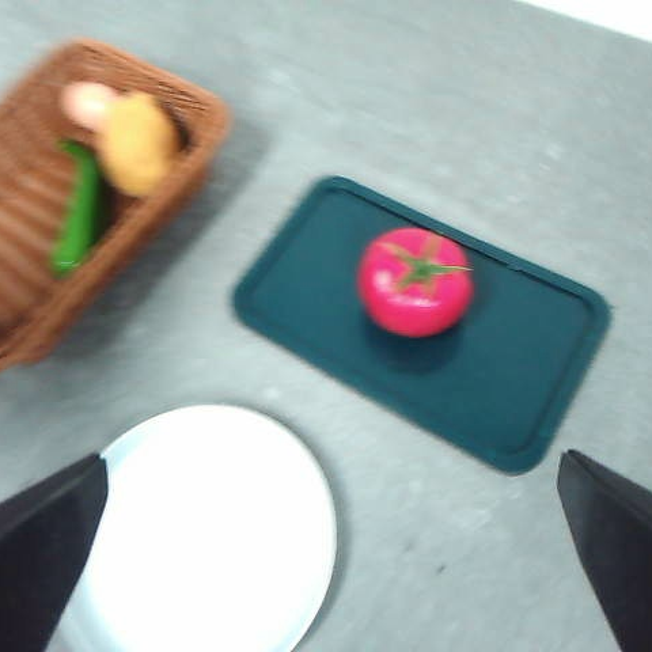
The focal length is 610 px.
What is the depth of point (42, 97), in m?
0.543
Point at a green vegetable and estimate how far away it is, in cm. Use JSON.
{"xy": [79, 234], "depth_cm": 49.4}
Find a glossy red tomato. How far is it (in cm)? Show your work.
Location: (413, 275)
Edges: (357, 282), (472, 282)
Size in pixels = 472 − 357 = 115 px
Physical size ≈ 8.0 cm
Distance = focal length × physical size ÷ size in pixels = 610 × 8.0 ÷ 115 = 42.4 cm
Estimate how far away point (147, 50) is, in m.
0.633
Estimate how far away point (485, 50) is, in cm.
60.2
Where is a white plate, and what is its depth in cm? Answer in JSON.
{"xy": [211, 556], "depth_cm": 41.5}
